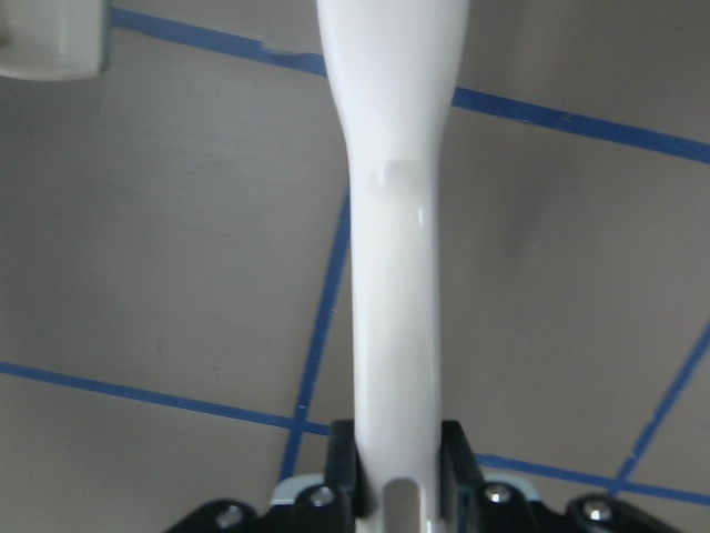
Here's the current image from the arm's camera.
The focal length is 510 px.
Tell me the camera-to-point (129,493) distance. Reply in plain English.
The camera is 39 cm from point (129,493).

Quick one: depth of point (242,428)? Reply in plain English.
Looks like 36 cm.

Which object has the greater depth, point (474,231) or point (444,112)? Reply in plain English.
Farther: point (474,231)

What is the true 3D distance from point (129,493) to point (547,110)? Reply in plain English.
Approximately 40 cm.

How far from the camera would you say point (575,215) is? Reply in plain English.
29 cm.

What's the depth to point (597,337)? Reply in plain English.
The camera is 32 cm from point (597,337).

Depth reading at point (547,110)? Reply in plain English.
27 cm from the camera.

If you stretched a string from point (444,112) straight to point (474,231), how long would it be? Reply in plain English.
Around 16 cm, point to point.

